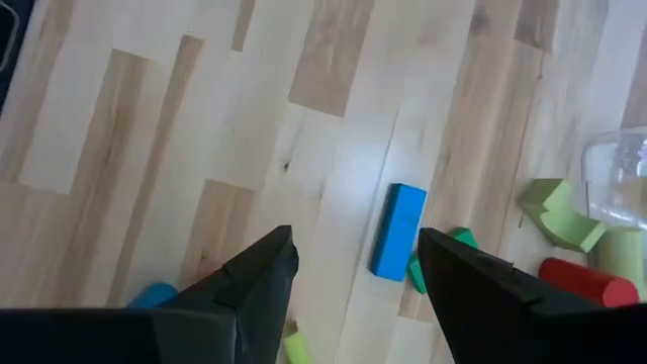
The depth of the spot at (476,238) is 28.4cm.
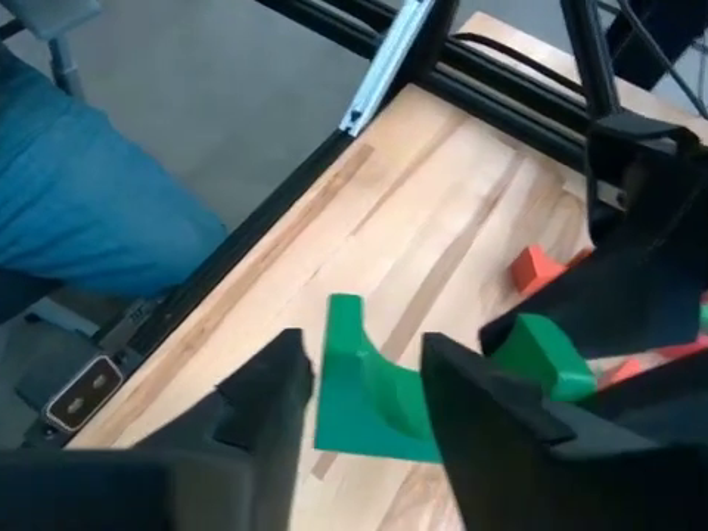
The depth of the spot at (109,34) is 163.4cm.
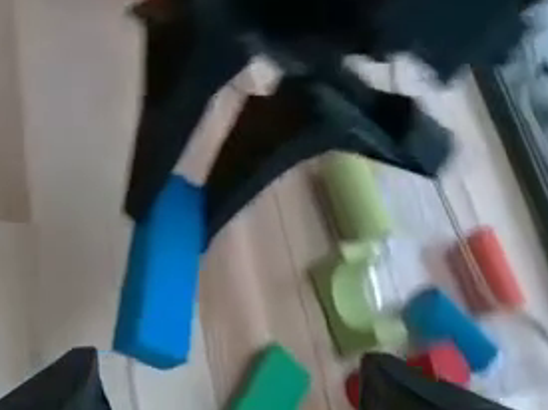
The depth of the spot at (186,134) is 23.3cm.
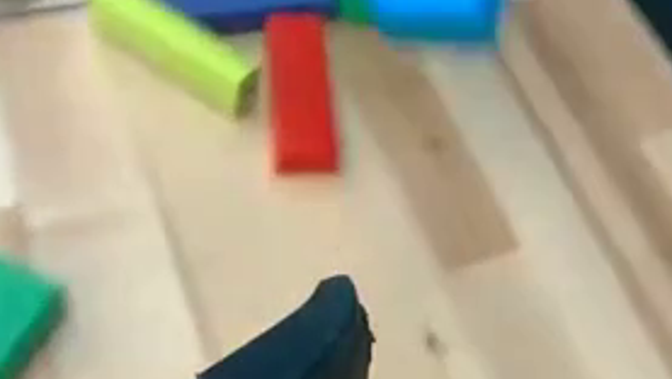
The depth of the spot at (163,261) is 29.2cm.
